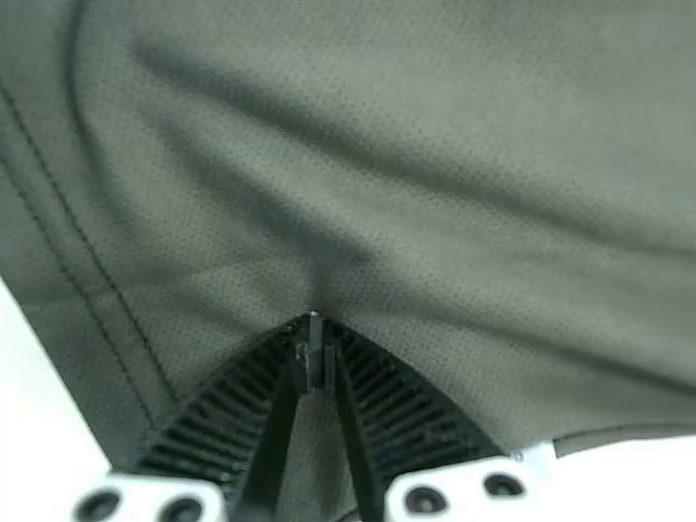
distance camera the olive cloth at x=435, y=162
Round it.
Answer:
4 inches or so.
Range to point x=19, y=253? Round it.
Answer:
Roughly 5 inches from the viewpoint.
Say which is nearer to the lens: point x=269, y=176 or point x=34, y=495.
Answer:
Going with point x=269, y=176.
What is the depth value of point x=83, y=362? Round it.
Answer:
Its depth is about 5 inches.
Checking: how far is point x=694, y=323 from my camera right now? Round it.
Answer:
Maybe 5 inches.
What's the distance from my viewpoint to point x=109, y=97? Round it.
Answer:
The camera is 4 inches from point x=109, y=97.
distance from camera to point x=534, y=326? Round it.
Answer:
About 5 inches.
